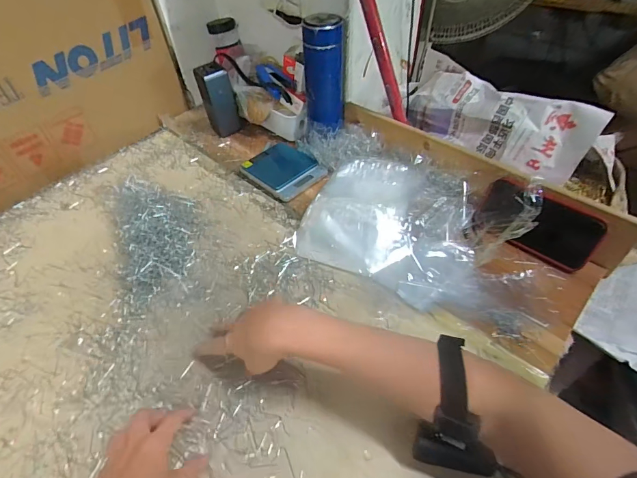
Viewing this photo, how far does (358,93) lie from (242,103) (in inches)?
8.48

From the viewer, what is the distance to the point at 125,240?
1.741ft

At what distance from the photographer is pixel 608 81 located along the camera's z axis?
1.361m

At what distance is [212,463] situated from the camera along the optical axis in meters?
0.387

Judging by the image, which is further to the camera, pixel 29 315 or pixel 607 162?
pixel 607 162

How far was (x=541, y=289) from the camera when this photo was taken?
495mm

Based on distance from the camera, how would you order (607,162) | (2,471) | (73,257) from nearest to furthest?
(2,471) < (73,257) < (607,162)

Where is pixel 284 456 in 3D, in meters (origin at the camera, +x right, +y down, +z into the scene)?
(-0.034, 0.221, 0.391)

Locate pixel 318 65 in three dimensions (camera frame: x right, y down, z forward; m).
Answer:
(-0.001, -0.276, 0.613)

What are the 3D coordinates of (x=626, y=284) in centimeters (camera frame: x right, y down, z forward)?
(39.3, 5.8, 49.1)

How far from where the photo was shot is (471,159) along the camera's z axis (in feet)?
1.854

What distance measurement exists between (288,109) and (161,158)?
0.256m

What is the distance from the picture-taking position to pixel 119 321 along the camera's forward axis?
49.7 cm

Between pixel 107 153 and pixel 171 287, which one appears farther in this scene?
pixel 107 153

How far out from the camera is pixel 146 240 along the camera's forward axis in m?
0.533

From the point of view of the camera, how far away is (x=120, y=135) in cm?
75.0

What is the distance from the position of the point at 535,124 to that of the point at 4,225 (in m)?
0.839

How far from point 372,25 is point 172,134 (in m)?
0.443

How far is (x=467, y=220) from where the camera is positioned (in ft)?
1.866

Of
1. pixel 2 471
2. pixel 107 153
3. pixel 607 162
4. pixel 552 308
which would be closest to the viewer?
pixel 2 471

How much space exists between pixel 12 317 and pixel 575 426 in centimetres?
62.4

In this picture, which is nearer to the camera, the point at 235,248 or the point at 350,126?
the point at 235,248

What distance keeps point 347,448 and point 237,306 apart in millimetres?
218
